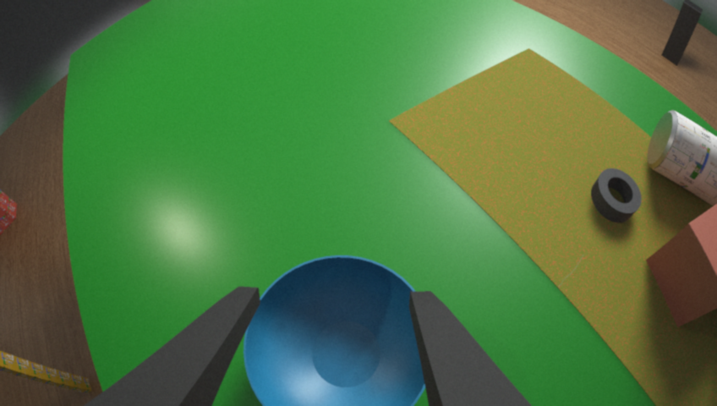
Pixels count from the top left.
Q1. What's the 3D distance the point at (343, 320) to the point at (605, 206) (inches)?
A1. 10.6 inches

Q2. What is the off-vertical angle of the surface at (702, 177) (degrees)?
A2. 12°

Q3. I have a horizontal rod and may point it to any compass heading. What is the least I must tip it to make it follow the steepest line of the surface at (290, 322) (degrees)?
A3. 39°

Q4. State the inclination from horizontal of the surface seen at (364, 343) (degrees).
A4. 0°

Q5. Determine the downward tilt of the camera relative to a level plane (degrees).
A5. 57°

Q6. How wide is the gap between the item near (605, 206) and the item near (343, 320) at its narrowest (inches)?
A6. 8.4 inches

